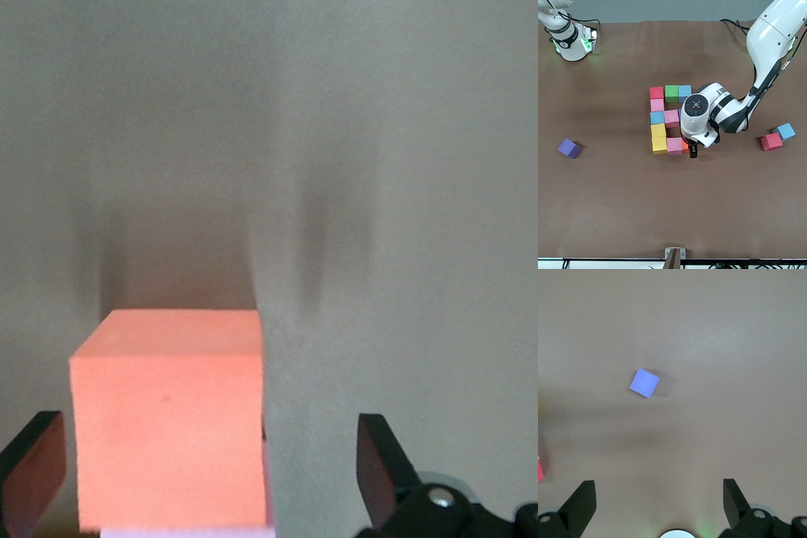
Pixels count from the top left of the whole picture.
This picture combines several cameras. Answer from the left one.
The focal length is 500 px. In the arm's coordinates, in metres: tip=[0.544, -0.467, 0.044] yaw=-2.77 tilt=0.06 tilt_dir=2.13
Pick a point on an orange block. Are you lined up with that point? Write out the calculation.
Orange block: pixel (168, 415)
Spot straight below the gripper: (211, 441)
Gap right in the image ≈ -0.010 m
Gap up in the image ≈ 0.019 m
Image right, in the arm's axes = (cos(yaw), sin(yaw)) = (cos(-2.77), sin(-2.77)) = (-0.932, -0.363)
Image up, in the arm's axes = (-sin(yaw), cos(yaw)) = (0.363, -0.932)
Move = gap right × image right + gap up × image up = -0.010 × (-0.932, -0.363) + 0.019 × (0.363, -0.932) = (0.016, -0.014) m
New position = tip + move = (0.544, -0.467) + (0.016, -0.014) = (0.560, -0.481) m
Distance to move = √(0.016² + (-0.014)²) = 0.021 m
Lined up (within 0.02 m)? 0.021 ≥ 0.02, so no
